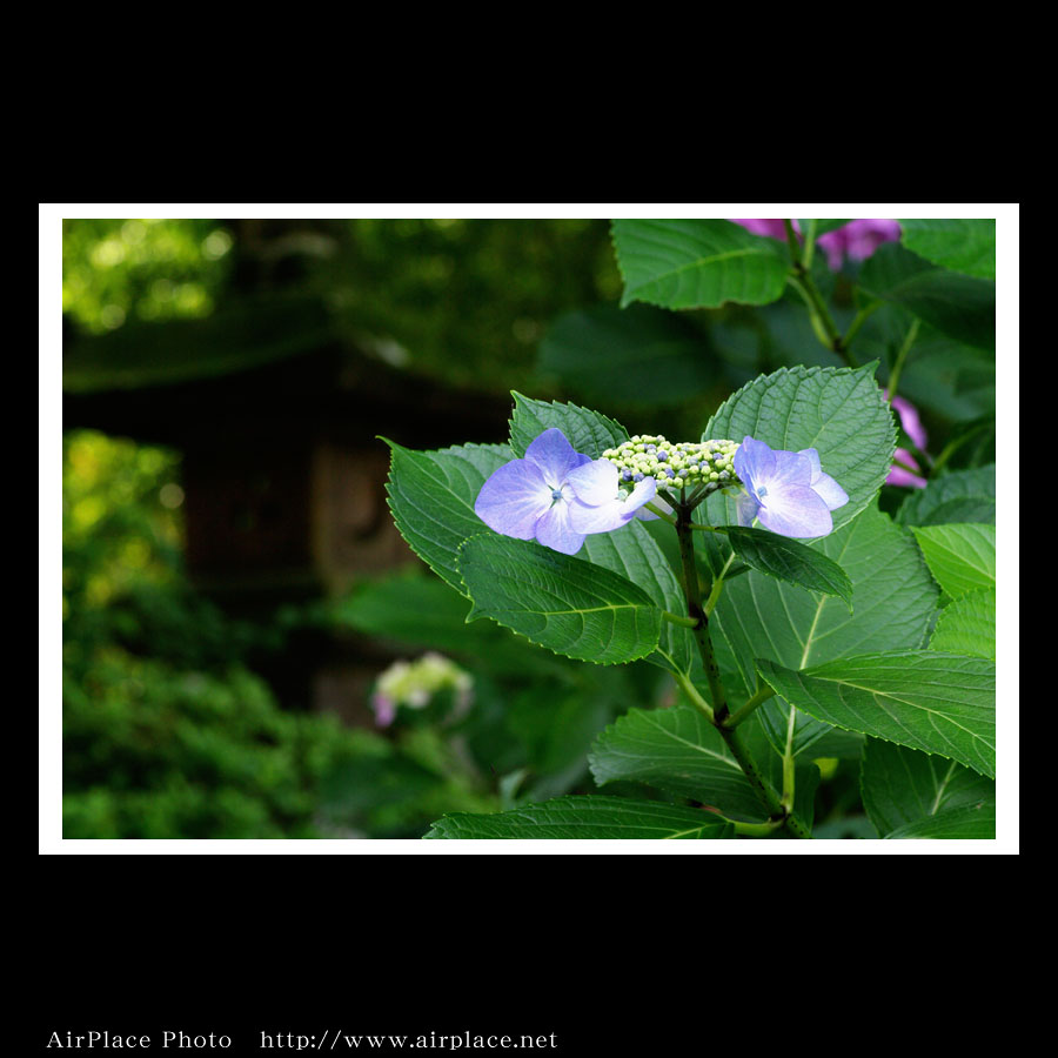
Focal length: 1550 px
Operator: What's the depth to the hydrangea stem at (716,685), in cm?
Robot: 51.0 cm
